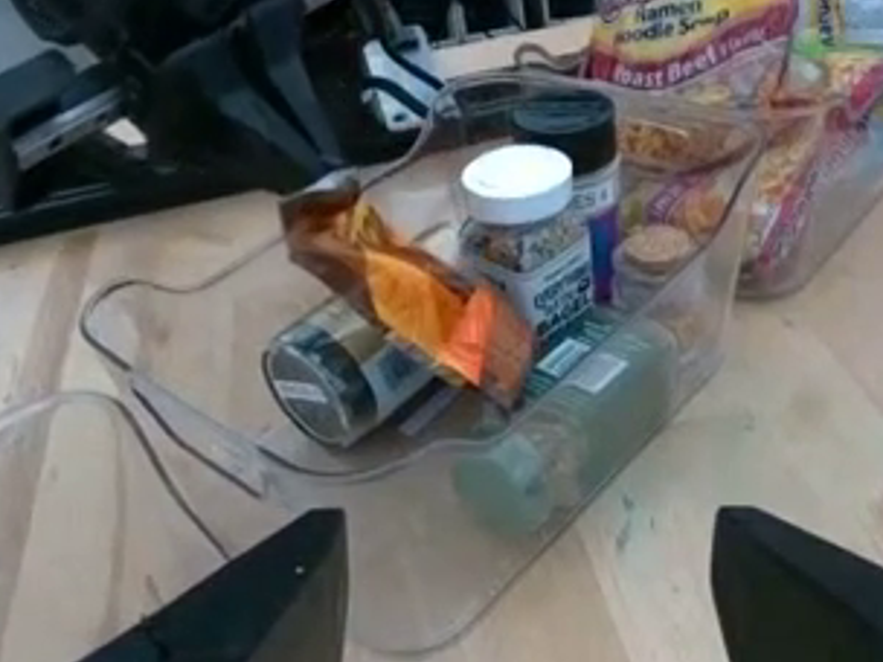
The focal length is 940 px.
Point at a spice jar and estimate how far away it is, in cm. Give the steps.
Position in the image: (527, 256)
Edge pixels: (507, 145), (540, 343)
Span in the image = sqrt((540 - 507)^2 + (343 - 145)^2) = 201 px
Real span ≈ 8.2 cm
Depth = focal length * real span / span in the image = 940 * 8.2 / 201 = 38.3 cm
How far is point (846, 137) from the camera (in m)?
0.464
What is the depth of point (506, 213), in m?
0.363
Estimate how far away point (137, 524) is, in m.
0.412
